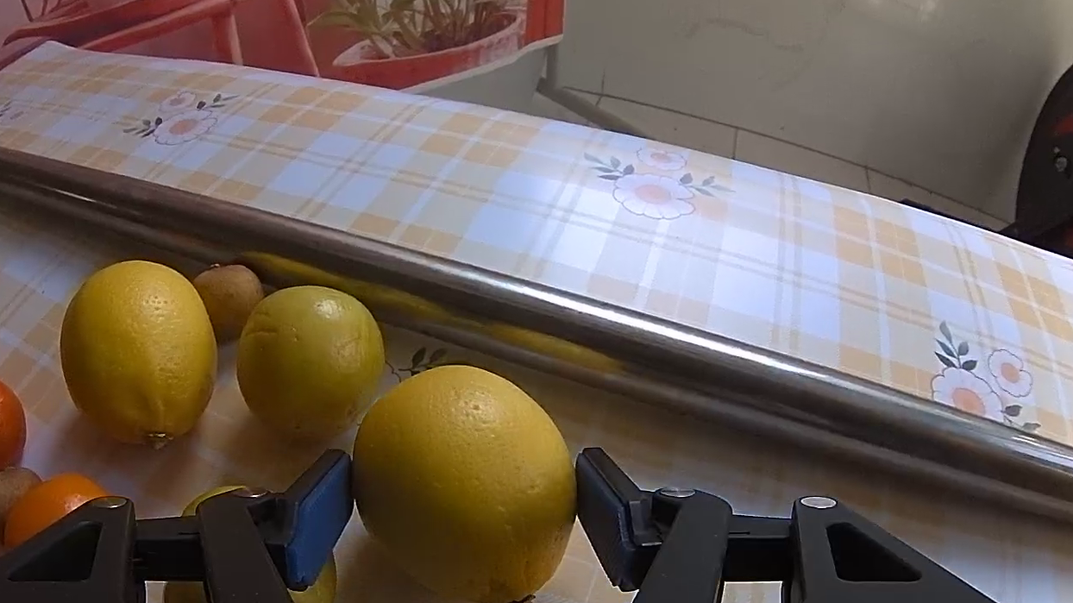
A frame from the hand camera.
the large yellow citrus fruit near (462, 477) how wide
Roughly 2.0in.
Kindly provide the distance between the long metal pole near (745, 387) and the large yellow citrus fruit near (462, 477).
Somewhere around 4.3in.
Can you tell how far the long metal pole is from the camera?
I'd estimate 7.2in.
